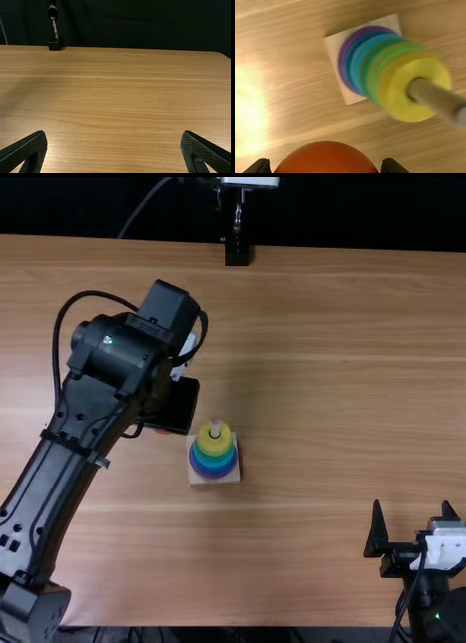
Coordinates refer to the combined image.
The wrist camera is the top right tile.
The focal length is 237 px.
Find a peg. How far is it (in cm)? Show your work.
Location: (442, 101)
Edges: (437, 113), (450, 90)
Apparent size = √((450 - 437)² + (113 - 90)²) = 26 px
True size ≈ 1.4 cm
Distance from the camera = focal length × true size / apparent size = 237 × 1.4 / 26 = 12.8 cm
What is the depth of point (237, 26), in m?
0.263
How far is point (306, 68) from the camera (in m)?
0.284
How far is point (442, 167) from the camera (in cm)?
34.5
